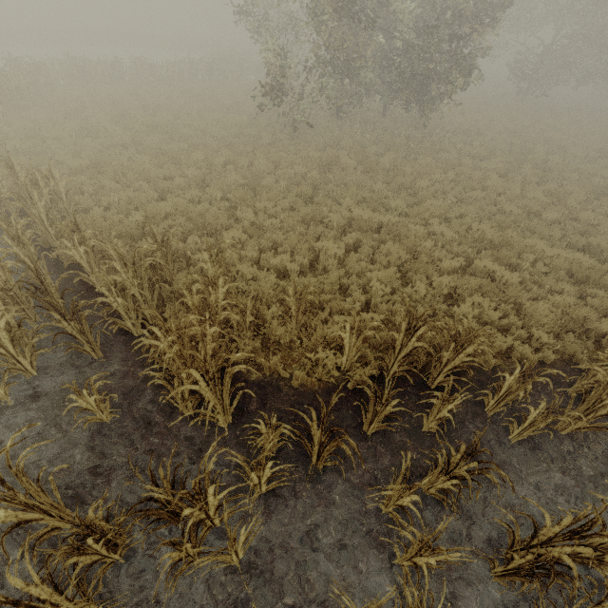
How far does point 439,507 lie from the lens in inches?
171

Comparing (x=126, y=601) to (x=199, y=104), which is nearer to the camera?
(x=126, y=601)

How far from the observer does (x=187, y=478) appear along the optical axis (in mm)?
3992

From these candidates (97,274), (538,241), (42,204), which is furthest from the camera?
(538,241)

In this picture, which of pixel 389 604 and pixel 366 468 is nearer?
pixel 389 604

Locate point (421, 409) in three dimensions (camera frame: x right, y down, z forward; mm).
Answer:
(2088, 1885, 5410)

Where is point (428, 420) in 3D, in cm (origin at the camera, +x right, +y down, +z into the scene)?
(199, 185, 484)

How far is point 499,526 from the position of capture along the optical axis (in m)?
4.23

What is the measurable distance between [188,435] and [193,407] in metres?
0.43

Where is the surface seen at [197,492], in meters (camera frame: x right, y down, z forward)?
(-1.02, 1.80, 2.89)

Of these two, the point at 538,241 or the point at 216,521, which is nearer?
the point at 216,521

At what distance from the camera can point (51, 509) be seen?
343 cm

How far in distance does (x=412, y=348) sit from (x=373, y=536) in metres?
2.66

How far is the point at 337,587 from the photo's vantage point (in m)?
3.68

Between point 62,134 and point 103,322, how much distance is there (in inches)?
498

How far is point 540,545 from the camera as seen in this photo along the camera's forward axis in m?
3.45

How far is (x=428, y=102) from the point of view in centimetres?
1612

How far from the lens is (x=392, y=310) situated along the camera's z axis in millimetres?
6852

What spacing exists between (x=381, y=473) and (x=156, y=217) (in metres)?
8.67

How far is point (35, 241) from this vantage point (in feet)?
27.4

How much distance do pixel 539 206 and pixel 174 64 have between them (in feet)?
96.8

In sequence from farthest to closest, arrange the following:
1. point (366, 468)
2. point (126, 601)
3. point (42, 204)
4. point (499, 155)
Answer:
point (499, 155), point (42, 204), point (366, 468), point (126, 601)
